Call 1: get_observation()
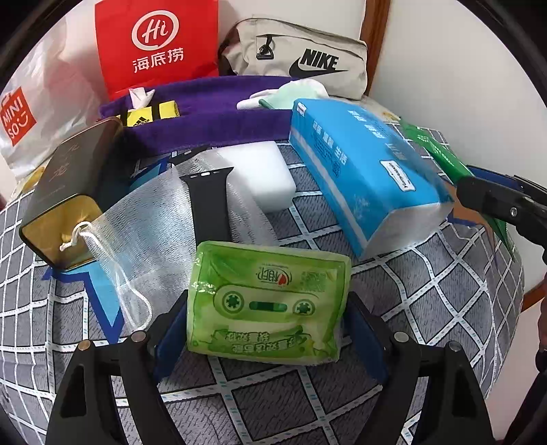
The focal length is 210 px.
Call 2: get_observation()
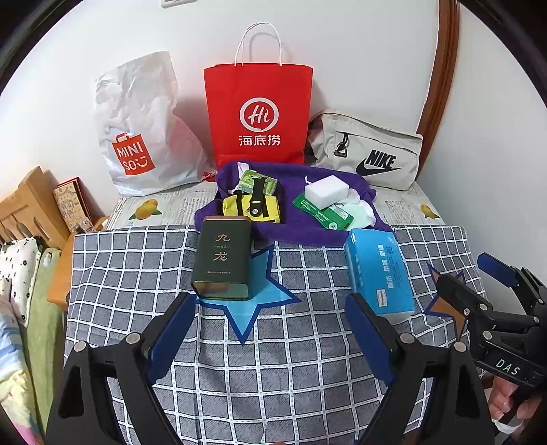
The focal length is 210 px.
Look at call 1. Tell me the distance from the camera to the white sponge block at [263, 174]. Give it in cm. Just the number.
13.8

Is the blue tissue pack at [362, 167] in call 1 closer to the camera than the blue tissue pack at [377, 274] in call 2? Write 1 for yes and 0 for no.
1

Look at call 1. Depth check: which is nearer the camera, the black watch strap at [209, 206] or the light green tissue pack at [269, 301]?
light green tissue pack

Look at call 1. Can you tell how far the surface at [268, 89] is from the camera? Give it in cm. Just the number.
31.4

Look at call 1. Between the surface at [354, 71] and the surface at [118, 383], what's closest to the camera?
surface at [118, 383]

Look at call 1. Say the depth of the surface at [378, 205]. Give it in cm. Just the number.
10.3

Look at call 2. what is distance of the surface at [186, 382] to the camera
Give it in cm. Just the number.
21.9

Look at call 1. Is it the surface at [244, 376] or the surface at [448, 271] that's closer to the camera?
surface at [244, 376]

